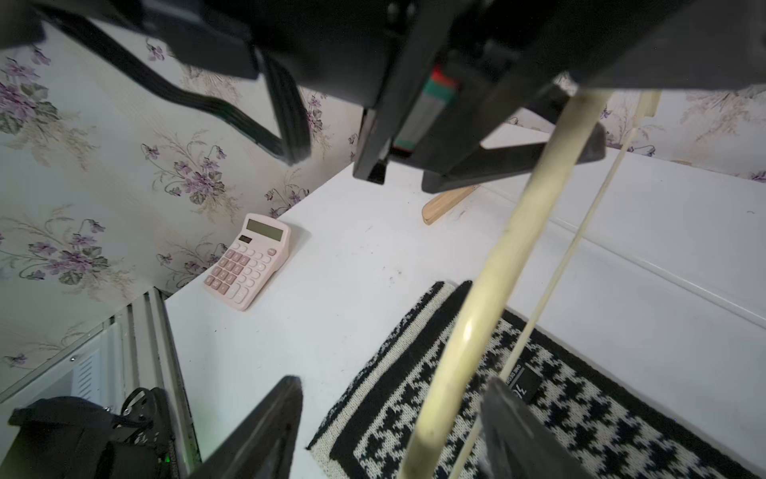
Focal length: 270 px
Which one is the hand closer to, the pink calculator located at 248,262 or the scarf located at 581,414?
the scarf

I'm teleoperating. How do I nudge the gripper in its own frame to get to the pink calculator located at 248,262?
left by 23.5 cm, down by 14.8 cm, forward by 32.4 cm

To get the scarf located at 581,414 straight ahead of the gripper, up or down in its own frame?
down

